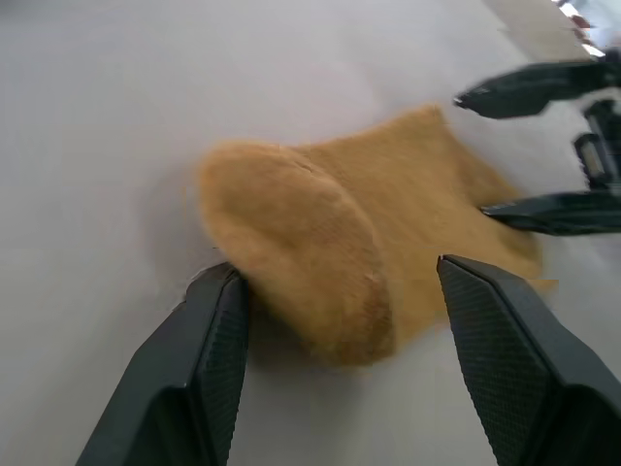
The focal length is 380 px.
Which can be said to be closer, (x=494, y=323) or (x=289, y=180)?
(x=494, y=323)

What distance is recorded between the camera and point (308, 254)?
0.097 m

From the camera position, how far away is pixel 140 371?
0.064m

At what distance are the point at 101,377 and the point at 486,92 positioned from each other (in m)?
0.209

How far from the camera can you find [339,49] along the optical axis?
19.4cm

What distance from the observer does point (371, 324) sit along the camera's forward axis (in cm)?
9.7

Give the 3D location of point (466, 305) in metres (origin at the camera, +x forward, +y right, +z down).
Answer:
(0.086, 0.035, 0.016)

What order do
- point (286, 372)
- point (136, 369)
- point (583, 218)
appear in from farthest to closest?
point (583, 218), point (286, 372), point (136, 369)

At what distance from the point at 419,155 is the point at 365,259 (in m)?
0.098

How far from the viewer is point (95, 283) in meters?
0.087

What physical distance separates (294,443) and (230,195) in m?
0.062

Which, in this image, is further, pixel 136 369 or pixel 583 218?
pixel 583 218

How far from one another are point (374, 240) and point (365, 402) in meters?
0.042

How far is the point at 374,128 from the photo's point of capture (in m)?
0.167

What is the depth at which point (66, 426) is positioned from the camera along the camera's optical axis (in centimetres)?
7.2

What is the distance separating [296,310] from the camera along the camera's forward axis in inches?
3.61

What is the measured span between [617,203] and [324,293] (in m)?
0.161

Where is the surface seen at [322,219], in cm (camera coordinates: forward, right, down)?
(9.9, 0.3, -0.4)

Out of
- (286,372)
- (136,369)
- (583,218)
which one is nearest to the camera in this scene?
(136,369)

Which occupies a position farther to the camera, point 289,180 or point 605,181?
point 605,181

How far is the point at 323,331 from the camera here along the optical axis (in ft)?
0.308

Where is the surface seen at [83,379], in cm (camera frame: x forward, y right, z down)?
(7.6, -4.6, 2.9)
